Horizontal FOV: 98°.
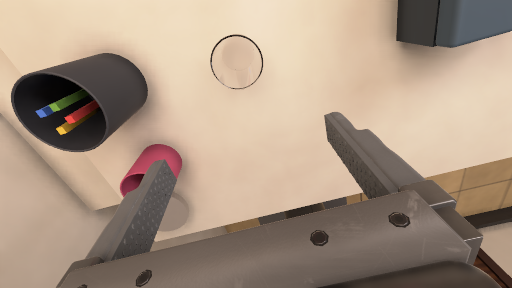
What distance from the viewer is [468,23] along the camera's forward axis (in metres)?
0.253

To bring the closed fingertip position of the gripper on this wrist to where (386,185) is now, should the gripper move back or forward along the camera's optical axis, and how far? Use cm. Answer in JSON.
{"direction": "back", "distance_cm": 7.1}

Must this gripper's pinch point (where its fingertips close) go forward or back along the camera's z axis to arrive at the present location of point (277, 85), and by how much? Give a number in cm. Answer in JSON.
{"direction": "forward", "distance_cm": 23.2}

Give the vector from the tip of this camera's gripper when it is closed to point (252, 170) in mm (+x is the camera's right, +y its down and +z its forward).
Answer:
(-1, 53, 321)

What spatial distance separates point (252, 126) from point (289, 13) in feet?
0.634

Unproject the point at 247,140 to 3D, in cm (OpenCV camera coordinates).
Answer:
(-1.7, -0.7, 43.8)

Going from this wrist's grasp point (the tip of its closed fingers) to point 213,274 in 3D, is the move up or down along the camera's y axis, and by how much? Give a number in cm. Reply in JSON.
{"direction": "down", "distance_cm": 3.1}

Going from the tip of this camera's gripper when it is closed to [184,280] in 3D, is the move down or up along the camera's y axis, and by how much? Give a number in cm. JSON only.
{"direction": "down", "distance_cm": 3.3}

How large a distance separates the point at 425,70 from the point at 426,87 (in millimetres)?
33

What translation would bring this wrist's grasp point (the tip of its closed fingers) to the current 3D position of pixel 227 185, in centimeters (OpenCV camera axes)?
(-5.6, 8.8, 33.7)

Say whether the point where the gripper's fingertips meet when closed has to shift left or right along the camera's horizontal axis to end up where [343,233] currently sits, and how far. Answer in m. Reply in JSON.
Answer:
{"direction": "right", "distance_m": 0.030}

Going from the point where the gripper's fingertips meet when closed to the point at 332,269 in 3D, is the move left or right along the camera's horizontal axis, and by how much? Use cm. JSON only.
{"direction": "right", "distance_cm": 2.4}

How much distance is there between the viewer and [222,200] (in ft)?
1.683

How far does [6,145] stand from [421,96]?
80.1cm

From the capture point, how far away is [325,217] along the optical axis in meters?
0.064

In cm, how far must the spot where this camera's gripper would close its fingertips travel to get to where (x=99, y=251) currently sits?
9.4

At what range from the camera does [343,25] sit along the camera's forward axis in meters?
0.346

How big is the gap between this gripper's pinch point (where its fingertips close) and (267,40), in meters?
0.258

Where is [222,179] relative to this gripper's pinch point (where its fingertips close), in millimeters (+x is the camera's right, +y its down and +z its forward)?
(-66, 73, 328)

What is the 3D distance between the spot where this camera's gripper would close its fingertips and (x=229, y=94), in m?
0.255
